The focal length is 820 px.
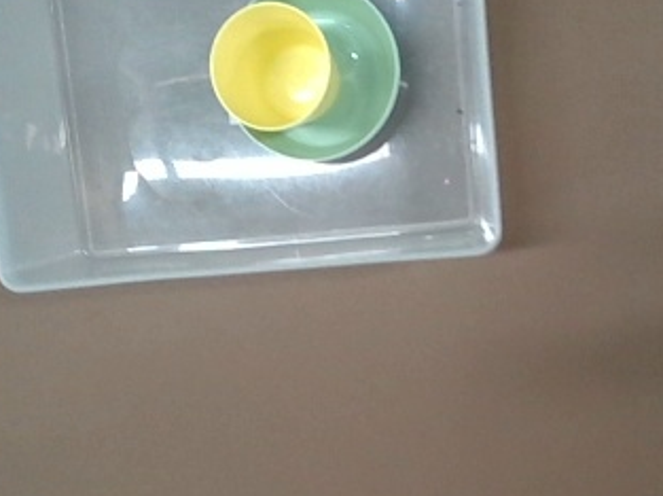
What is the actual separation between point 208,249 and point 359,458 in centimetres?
19.4

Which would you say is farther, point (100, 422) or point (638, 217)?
point (100, 422)

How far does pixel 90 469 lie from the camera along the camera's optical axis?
0.652 meters

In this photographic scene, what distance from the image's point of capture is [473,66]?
55.3 cm

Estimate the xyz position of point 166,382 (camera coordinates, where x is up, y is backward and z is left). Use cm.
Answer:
(-10.3, -63.6, 12.4)

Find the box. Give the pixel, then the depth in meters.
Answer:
[9, 87], 0.574 meters

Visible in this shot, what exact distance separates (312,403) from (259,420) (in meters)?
0.043

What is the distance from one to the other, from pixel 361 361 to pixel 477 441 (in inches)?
4.15

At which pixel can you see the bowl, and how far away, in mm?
(363, 87), 547 mm

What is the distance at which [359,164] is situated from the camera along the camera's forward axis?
23.67 inches

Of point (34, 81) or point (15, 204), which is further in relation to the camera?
point (34, 81)

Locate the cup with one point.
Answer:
(272,62)

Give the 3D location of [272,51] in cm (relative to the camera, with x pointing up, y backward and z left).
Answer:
(12.3, -52.8, 3.6)

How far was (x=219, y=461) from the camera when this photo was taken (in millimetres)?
634

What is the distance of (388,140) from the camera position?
1.955 ft

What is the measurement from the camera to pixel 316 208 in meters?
0.609

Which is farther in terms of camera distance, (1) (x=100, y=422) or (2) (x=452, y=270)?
(1) (x=100, y=422)

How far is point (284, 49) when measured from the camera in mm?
528

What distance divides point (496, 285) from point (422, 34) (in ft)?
0.610

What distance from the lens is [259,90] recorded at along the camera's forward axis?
0.532 m
